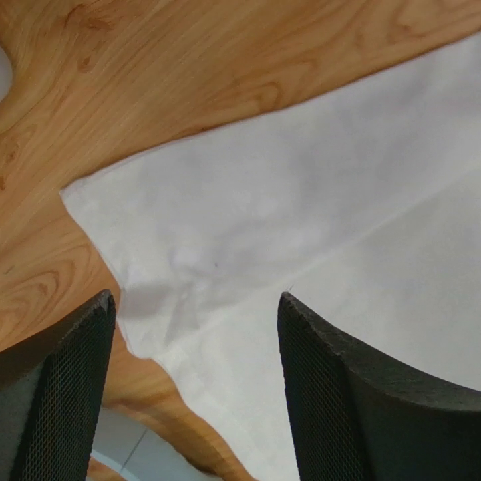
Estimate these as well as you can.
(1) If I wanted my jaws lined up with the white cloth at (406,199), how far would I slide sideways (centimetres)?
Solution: 10.3 centimetres to the right
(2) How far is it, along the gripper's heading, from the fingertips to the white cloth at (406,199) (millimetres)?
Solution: 73 millimetres
